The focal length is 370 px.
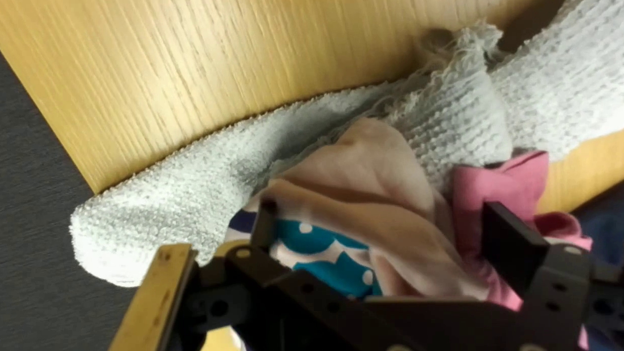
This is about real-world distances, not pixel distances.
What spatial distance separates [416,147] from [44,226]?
1.269 metres

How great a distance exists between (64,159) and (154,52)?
101.0 centimetres

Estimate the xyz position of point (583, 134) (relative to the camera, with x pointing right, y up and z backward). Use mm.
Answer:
(128, 20, -175)

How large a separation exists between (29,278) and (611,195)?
1474 mm

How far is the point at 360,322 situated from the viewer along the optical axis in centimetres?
7.8

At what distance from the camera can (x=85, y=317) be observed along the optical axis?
49.49 inches

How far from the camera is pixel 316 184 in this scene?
0.162m

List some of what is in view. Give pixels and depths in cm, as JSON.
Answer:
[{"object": "peach garment", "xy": [364, 162], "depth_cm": 15.9}, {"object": "white towel", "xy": [181, 192], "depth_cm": 21.2}]

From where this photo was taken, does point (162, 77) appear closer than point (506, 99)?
No

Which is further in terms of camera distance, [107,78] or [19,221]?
[19,221]

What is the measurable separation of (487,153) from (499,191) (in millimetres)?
17

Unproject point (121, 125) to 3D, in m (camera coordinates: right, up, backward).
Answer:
(-0.108, 0.028, -0.211)

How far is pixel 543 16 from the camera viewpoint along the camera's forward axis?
19.2 cm

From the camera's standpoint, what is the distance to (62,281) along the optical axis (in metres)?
1.190

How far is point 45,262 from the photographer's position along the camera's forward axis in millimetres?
1158

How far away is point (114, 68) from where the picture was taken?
19.8 centimetres

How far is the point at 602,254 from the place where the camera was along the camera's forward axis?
0.729 feet

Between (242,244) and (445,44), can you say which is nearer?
(242,244)
